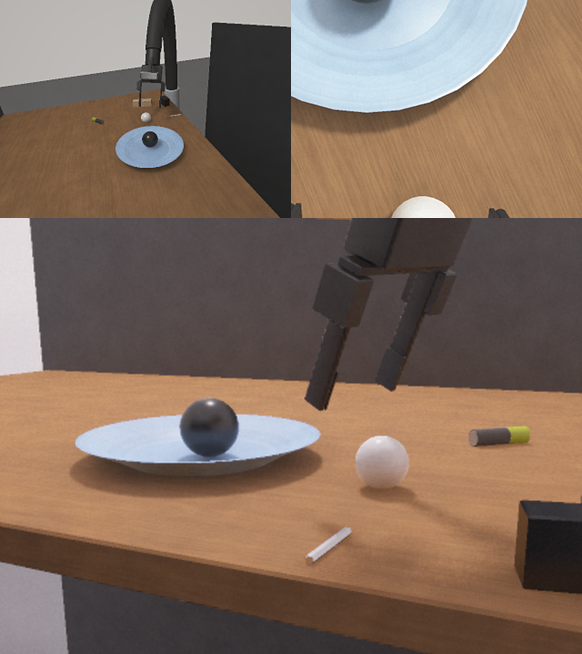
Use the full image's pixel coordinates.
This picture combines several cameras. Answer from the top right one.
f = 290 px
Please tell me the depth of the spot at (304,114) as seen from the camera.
19.4 centimeters.
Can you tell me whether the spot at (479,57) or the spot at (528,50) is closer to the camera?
The spot at (479,57).
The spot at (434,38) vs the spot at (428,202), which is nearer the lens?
The spot at (428,202).
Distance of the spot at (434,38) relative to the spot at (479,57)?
3.6 centimeters.
